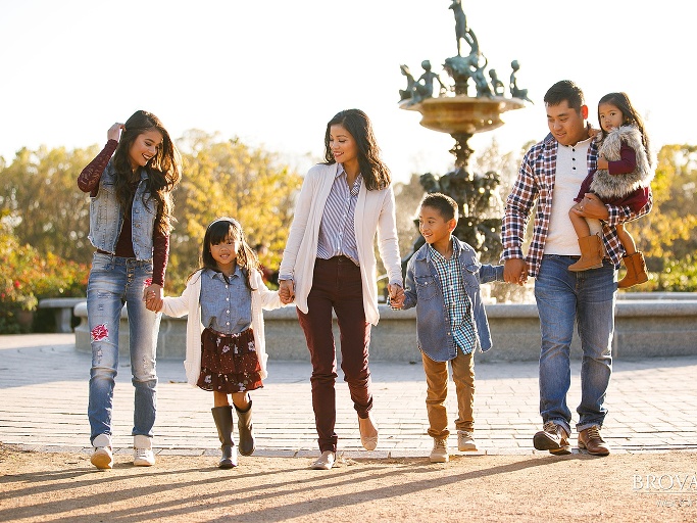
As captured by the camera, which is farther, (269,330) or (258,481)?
(269,330)

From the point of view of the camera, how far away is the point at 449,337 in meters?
5.66

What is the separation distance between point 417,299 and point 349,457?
0.94 m

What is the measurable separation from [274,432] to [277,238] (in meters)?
28.7

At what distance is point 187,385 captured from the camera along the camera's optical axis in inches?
366

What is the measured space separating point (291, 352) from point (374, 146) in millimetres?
6144

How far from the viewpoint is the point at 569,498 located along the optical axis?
14.2ft

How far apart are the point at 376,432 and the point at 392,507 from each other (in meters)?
1.33

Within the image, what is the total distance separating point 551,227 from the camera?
19.0 feet

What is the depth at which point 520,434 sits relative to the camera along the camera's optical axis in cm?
626

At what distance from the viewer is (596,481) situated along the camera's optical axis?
15.4 ft

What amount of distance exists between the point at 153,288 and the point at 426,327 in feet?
4.87

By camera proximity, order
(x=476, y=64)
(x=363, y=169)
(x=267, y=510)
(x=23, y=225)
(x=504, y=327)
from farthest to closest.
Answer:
1. (x=23, y=225)
2. (x=476, y=64)
3. (x=504, y=327)
4. (x=363, y=169)
5. (x=267, y=510)

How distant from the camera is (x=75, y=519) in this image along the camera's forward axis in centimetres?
409

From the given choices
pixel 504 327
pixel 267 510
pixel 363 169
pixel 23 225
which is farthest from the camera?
pixel 23 225

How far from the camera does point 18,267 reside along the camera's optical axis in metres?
21.4

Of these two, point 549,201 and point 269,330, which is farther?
point 269,330

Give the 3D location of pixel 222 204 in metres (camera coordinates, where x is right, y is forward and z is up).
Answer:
(-4.09, 33.98, 1.85)

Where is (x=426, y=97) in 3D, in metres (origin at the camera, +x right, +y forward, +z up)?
(1.04, 13.90, 2.19)

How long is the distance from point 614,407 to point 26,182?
1562 inches

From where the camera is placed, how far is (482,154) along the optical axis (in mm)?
33020

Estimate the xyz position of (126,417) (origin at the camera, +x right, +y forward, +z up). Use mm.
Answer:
(-1534, 7192, -1073)

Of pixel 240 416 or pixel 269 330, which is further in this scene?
pixel 269 330
